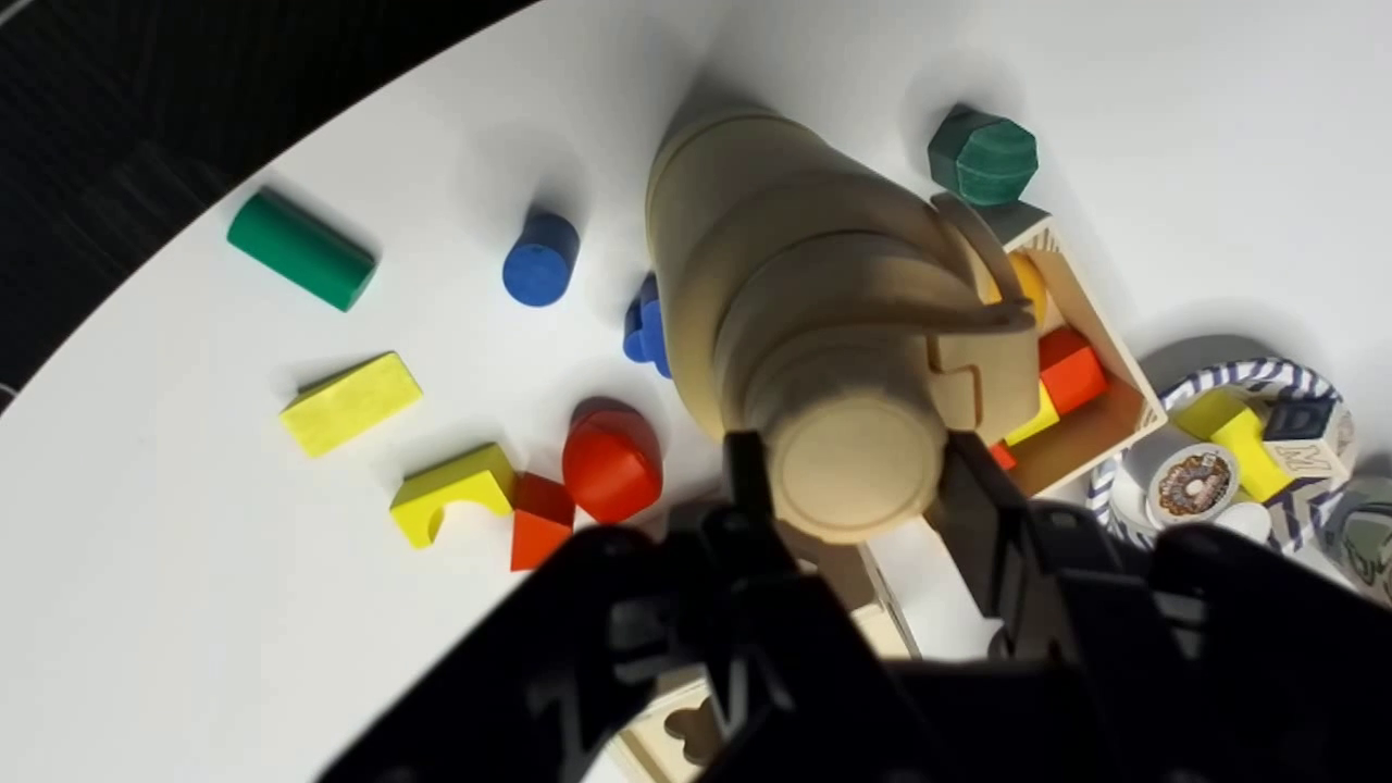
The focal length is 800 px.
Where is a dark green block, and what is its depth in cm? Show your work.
Location: (277, 232)
Edge pixels: (285, 276), (319, 222)
Size in pixels = √((319 - 285)² + (276 - 222)²) = 64 px
Actual size ≈ 3.1 cm
Distance from the camera = focal length × actual size / size in pixels = 800 × 3.1 / 64 = 38.8 cm
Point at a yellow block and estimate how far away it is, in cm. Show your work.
Location: (364, 395)
Edge pixels: (292, 435), (407, 369)
Size in pixels = √((407 - 292)² + (435 - 369)²) = 133 px
Actual size ≈ 7.1 cm
Distance from the camera = focal length × actual size / size in pixels = 800 × 7.1 / 133 = 42.7 cm
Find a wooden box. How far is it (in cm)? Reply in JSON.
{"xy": [1123, 414], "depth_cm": 41.6}
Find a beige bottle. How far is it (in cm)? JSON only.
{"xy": [843, 351], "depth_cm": 16.6}
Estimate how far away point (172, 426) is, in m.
0.448
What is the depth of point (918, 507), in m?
0.165
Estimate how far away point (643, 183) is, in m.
0.404
